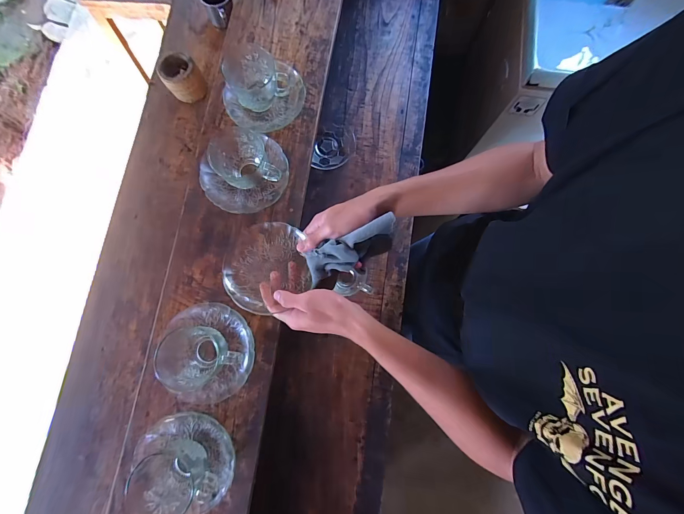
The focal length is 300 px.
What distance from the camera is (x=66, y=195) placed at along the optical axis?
1731 mm

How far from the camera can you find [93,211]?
1715 millimetres

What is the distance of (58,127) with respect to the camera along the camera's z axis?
176.9 cm

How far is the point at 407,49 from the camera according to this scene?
72.5cm

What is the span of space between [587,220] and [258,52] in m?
0.506

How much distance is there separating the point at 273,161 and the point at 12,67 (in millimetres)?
2447

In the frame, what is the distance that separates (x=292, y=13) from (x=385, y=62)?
0.806 ft

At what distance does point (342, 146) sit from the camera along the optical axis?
68.5cm

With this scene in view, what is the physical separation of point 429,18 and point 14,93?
2.457m

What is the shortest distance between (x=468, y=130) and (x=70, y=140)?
2155 millimetres

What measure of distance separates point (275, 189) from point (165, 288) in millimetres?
234

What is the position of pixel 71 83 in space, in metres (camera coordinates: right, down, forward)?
(-1.557, -0.996, 1.752)

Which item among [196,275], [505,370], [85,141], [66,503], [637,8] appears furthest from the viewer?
[85,141]

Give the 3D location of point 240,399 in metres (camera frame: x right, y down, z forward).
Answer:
(-0.153, 0.213, 0.456)

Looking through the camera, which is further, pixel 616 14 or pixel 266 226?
pixel 616 14

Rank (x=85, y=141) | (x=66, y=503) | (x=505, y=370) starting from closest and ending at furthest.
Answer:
1. (x=505, y=370)
2. (x=66, y=503)
3. (x=85, y=141)

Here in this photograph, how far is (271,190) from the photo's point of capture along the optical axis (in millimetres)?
504

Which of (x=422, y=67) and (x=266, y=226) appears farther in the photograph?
(x=422, y=67)

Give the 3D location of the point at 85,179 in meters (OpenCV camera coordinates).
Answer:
(-1.468, -0.443, 1.744)

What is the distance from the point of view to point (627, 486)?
181 millimetres

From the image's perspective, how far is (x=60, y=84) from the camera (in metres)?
1.759

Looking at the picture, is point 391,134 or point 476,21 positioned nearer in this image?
point 391,134

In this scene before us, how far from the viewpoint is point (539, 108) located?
33.69 inches
